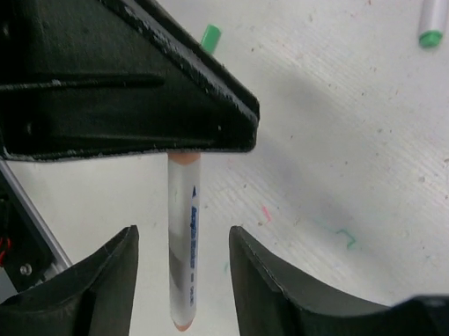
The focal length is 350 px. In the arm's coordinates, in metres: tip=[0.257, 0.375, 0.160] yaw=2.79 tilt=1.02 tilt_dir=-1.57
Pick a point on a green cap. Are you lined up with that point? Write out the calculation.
Green cap: pixel (430, 39)
Where the gripper would land if it went straight down: (182, 217)
Gap right in the picture ≈ 0.106 m
Gap up in the picture ≈ 0.110 m
Picture right, in the arm's axes = (cos(yaw), sin(yaw)) = (cos(2.79), sin(2.79)) = (-0.939, 0.344)
Picture up, in the arm's axes = (-sin(yaw), cos(yaw)) = (-0.344, -0.939)
Move = gap right × picture right + gap up × picture up = 0.106 × (-0.939, 0.344) + 0.110 × (-0.344, -0.939) = (-0.137, -0.067) m
New position = tip + move = (0.257, 0.375) + (-0.137, -0.067) = (0.120, 0.308) m
Distance to move = √((-0.137)² + (-0.067)²) = 0.153 m
Lined up (within 0.02 m)? 0.153 ≥ 0.02, so no
